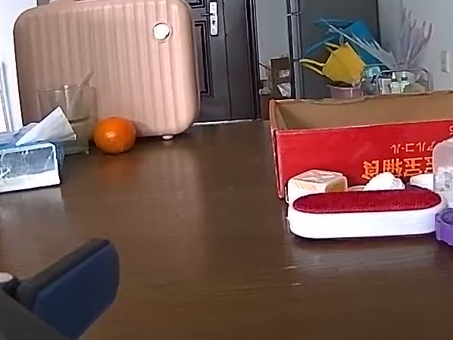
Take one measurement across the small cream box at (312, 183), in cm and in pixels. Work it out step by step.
Physical size ≈ 5.5 cm
Edges: (286, 190), (343, 175)
Apparent size = √((343 − 286)² + (190 − 175)²) = 59 px
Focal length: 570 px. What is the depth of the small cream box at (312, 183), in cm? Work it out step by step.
Distance from the camera = focal length × physical size / apparent size = 570 × 5.5 / 59 = 53.1 cm
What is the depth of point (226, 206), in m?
0.554
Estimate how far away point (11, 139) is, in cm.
65.1
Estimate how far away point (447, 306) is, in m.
0.329
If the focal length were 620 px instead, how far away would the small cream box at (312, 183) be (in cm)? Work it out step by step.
Distance from the camera = focal length × physical size / apparent size = 620 × 5.5 / 59 = 57.8 cm
